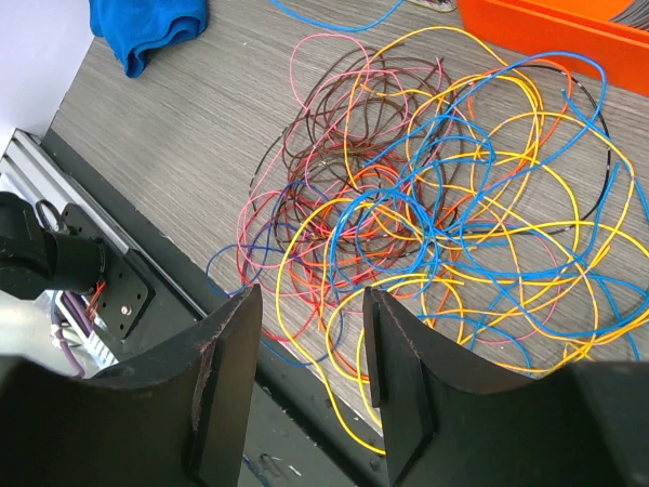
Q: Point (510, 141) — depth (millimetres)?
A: 304 mm
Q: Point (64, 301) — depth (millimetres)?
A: 523 mm
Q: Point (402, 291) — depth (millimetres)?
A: 322 mm
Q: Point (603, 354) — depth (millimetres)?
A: 260 mm
